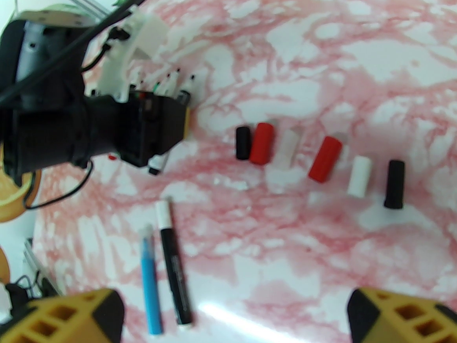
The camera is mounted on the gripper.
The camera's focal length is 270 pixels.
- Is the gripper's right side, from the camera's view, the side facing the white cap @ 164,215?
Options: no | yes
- no
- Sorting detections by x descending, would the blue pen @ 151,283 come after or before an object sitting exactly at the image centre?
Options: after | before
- after
